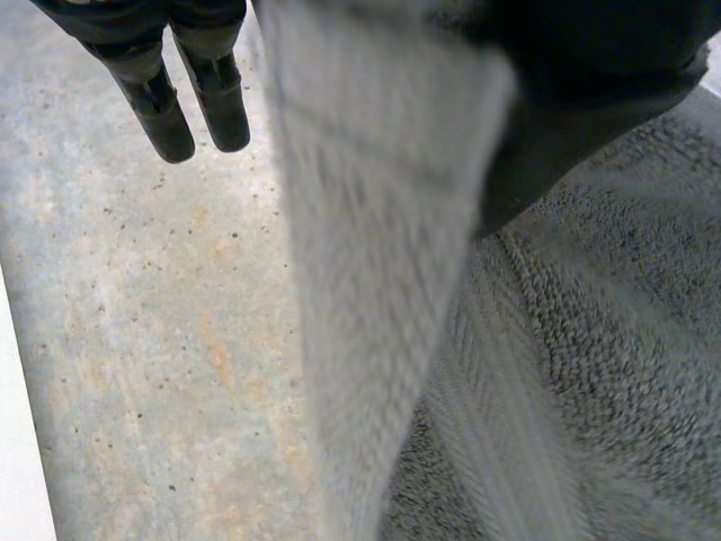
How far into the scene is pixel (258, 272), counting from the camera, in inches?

Around 23.1 in.

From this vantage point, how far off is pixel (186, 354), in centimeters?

55.5 cm, roughly.

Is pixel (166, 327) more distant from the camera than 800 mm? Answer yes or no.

no

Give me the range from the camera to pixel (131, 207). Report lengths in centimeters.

Roughly 62.5 cm.

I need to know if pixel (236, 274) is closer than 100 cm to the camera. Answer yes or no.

yes

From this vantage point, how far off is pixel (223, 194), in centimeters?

62.3 cm, roughly.

